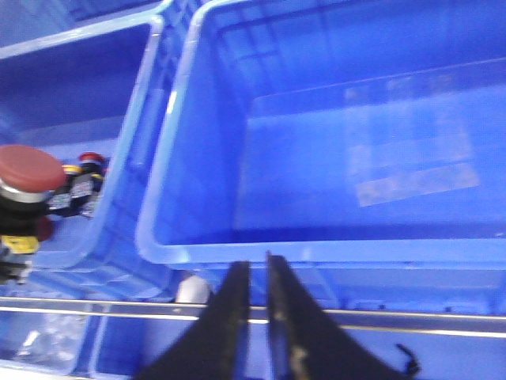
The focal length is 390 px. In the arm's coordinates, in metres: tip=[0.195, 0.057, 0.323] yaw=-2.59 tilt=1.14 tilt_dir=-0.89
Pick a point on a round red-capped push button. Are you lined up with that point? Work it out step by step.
Round red-capped push button: at (28, 169)
Spot straight below the gripper: (260, 287)
Gap right in the image ≈ -0.126 m
Gap up in the image ≈ 0.091 m
Image right, in the arm's axes = (cos(yaw), sin(yaw)) = (cos(-2.59), sin(-2.59)) = (-0.852, -0.524)
Image up, in the arm's axes = (-sin(yaw), cos(yaw)) = (0.524, -0.852)
Move = gap right × image right + gap up × image up = -0.126 × (-0.852, -0.524) + 0.091 × (0.524, -0.852) = (0.155, -0.012) m
Goal = tip + move = (0.195, 0.057) + (0.155, -0.012) = (0.350, 0.045) m
Length of the move = √(0.155² + (-0.012)²) = 0.155 m
Lined up (within 0.02 m)? 0.155 ≥ 0.02, so no
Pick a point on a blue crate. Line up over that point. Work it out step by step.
Blue crate: at (333, 134)
Spot straight below the gripper: (260, 287)
Gap right in the image ≈ 0.037 m
Gap up in the image ≈ 0.340 m
Image right, in the arm's axes = (cos(yaw), sin(yaw)) = (cos(-2.59), sin(-2.59)) = (-0.852, -0.524)
Image up, in the arm's axes = (-sin(yaw), cos(yaw)) = (0.524, -0.852)
Move = gap right × image right + gap up × image up = 0.037 × (-0.852, -0.524) + 0.340 × (0.524, -0.852) = (0.147, -0.309) m
Goal = tip + move = (0.195, 0.057) + (0.147, -0.309) = (0.342, -0.252) m
Length of the move = √(0.147² + (-0.309)²) = 0.342 m
Already lined up (within 0.02 m)? 0.342 ≥ 0.02, so no
